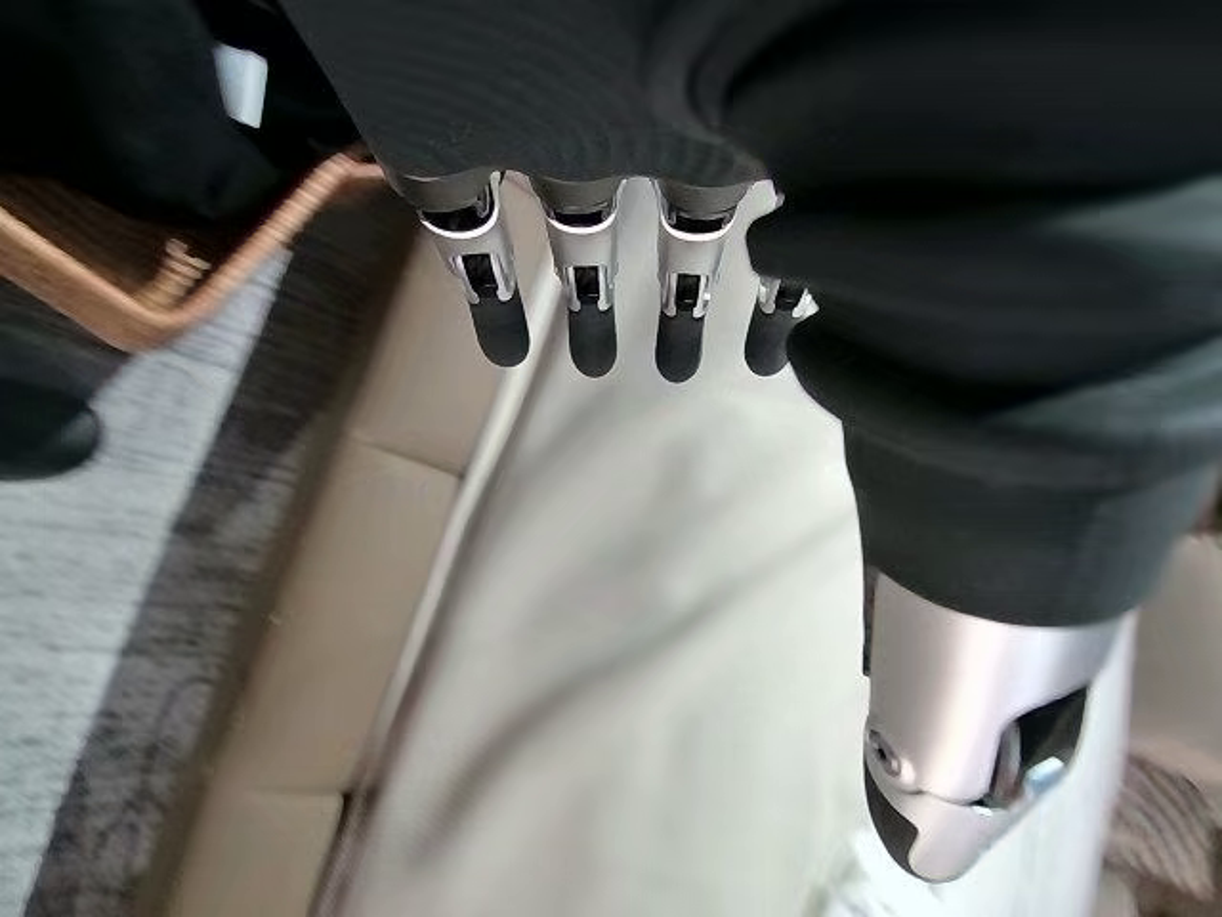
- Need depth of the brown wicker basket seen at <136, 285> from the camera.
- Approximately 38.0 cm.
